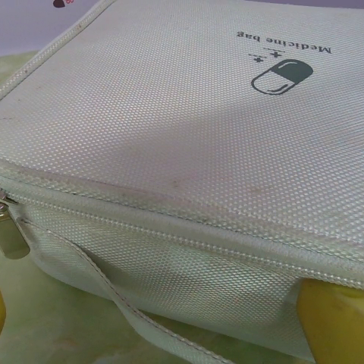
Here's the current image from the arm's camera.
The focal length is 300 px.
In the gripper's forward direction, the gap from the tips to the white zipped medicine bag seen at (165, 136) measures 37 mm.
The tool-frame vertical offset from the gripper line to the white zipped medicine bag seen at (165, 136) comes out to 42 mm up.
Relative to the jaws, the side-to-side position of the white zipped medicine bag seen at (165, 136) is 6 mm to the right.
